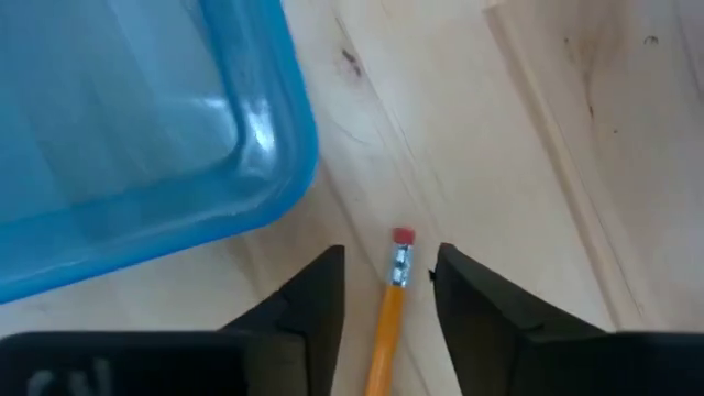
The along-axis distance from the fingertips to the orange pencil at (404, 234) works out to 1.9 cm.
